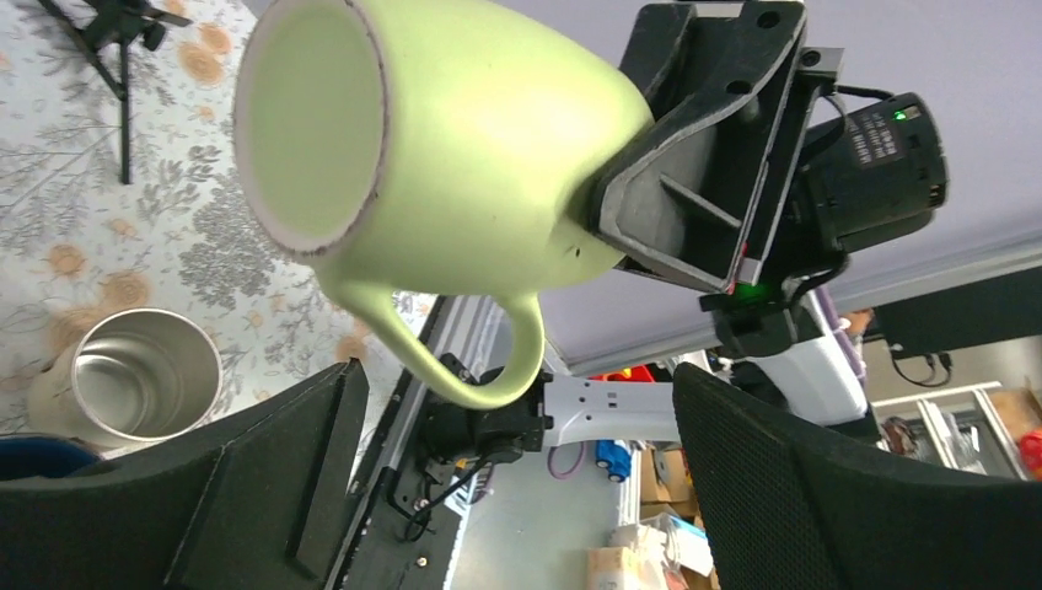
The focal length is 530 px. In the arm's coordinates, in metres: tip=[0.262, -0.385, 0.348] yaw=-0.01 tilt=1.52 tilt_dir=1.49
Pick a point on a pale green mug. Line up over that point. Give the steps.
Pale green mug: pixel (431, 117)
Where the gripper would land: (47, 520)
Error right in the picture ≈ -0.068 m, after correcting for the viewing angle (in raw pixels, the point is right of the landing spot)
Error up in the picture ≈ 0.014 m
Picture right, in the arm's axes = (cos(yaw), sin(yaw)) = (cos(-0.01), sin(-0.01)) = (1.000, -0.010)
Picture up, in the arm's axes = (-sin(yaw), cos(yaw)) = (0.010, 1.000)
Move = error right × picture right + error up × picture up = -0.068 × (1.000, -0.010) + 0.014 × (0.010, 1.000) = (-0.068, 0.015) m
Target = tip + move = (0.262, -0.385) + (-0.068, 0.015) = (0.194, -0.370) m
Distance to move = √((-0.068)² + 0.015²) = 0.070 m
Lined up to begin with (within 0.02 m)? 0.070 ≥ 0.02, so no
